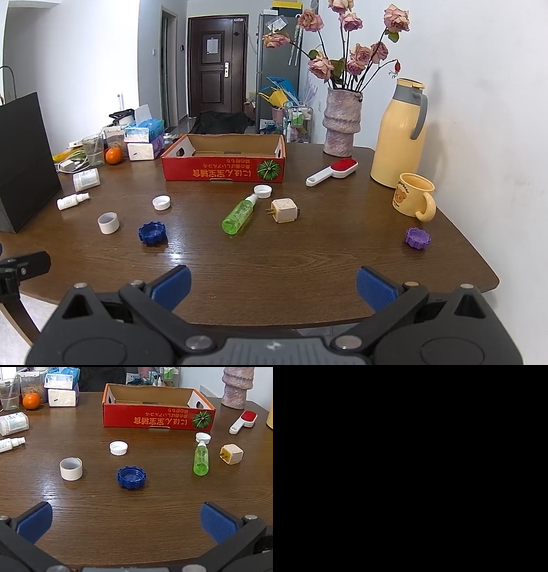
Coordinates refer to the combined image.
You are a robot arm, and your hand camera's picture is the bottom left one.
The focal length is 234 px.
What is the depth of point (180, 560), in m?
0.297
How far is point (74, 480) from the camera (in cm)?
44.3
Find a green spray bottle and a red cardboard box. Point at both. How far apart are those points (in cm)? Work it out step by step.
Green spray bottle: at (201, 459), depth: about 48.4 cm
Red cardboard box: at (155, 419), depth: about 64.9 cm
Gap across the image: about 13.0 cm
Depth gap = 64.9 - 48.4 = 16.5 cm
Total distance = sqrt(gap across the image^2 + depth gap^2) = sqrt(13.0^2 + 16.5^2) = 21.0 cm
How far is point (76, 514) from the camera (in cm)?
36.6
